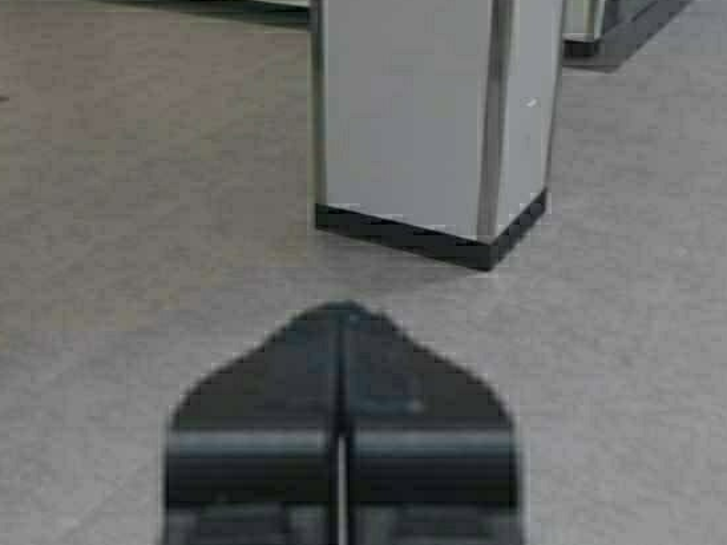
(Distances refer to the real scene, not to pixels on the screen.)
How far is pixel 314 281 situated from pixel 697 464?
1.181 m

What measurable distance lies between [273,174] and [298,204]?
302 mm

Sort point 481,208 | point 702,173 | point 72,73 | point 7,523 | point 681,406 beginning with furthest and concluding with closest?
point 72,73, point 702,173, point 481,208, point 681,406, point 7,523

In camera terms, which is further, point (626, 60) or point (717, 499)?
point (626, 60)

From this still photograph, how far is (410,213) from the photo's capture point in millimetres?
2697

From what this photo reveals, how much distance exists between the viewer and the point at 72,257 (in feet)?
8.976

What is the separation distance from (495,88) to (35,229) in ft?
5.156

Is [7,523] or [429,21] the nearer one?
[7,523]

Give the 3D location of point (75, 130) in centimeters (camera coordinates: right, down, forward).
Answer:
(-124.5, -61.2, 381.2)

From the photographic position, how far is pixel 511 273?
262.9cm

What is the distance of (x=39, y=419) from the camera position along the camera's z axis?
200.0cm

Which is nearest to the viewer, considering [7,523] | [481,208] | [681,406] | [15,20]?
[7,523]

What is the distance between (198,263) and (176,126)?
4.450 ft

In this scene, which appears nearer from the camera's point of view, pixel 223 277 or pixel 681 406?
pixel 681 406

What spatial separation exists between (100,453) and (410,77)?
1.328 meters

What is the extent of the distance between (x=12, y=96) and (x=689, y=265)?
3.227m

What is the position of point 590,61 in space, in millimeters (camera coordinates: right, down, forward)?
(1211, -1125, 4758)

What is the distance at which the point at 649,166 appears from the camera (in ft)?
11.169

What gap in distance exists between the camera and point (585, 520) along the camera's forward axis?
1.715 meters

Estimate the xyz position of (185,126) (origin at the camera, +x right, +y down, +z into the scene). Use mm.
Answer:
(-778, -637, 3866)

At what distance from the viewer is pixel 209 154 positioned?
3543 mm

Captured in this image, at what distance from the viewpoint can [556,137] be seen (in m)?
3.671

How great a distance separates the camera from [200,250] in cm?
278.1
